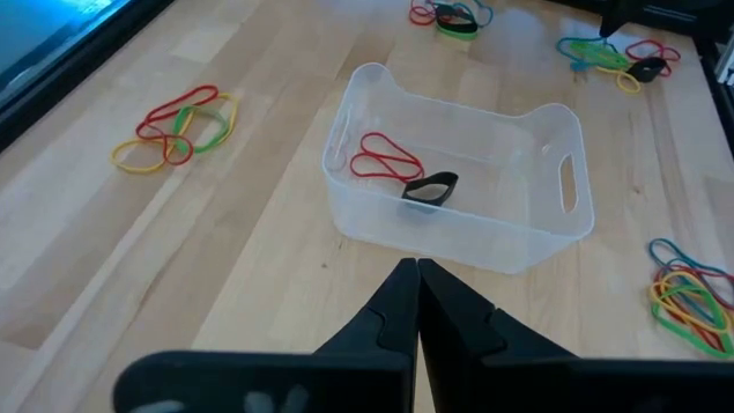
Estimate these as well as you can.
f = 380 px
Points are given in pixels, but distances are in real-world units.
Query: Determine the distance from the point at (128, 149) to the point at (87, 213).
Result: Best guess: 7.1 centimeters.
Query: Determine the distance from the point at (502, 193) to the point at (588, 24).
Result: Best guess: 38.2 centimeters.
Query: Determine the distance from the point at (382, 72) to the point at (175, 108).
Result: Best guess: 21.5 centimeters.
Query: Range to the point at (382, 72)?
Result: It's 32.8 centimeters away.
